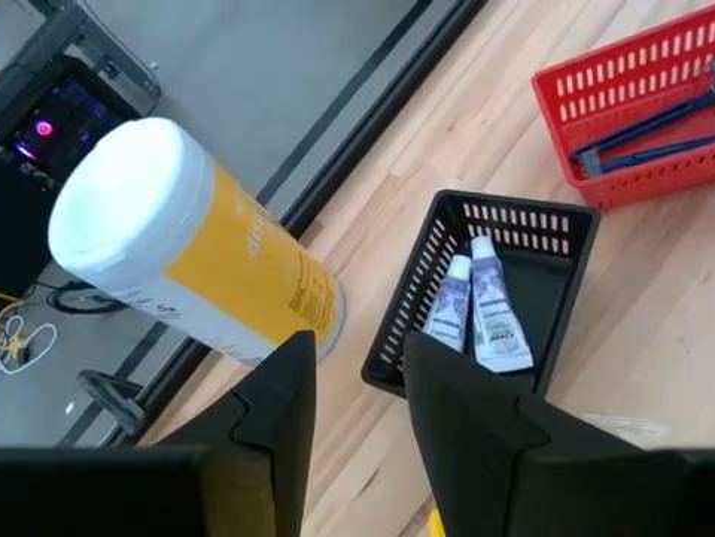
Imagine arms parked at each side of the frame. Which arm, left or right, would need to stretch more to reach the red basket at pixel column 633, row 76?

left

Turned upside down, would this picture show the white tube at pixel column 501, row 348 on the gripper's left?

yes

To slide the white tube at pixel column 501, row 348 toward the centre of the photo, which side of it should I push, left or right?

right

